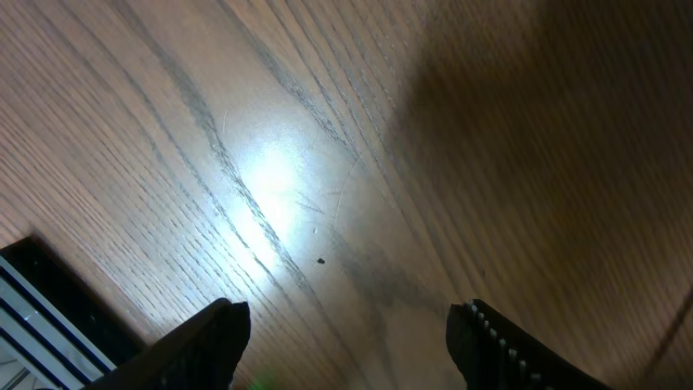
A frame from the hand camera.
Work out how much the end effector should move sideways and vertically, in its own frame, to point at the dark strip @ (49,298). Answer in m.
Left: 0.192 metres; down: 0.086 metres
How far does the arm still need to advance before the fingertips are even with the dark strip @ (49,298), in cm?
~10.1 centimetres
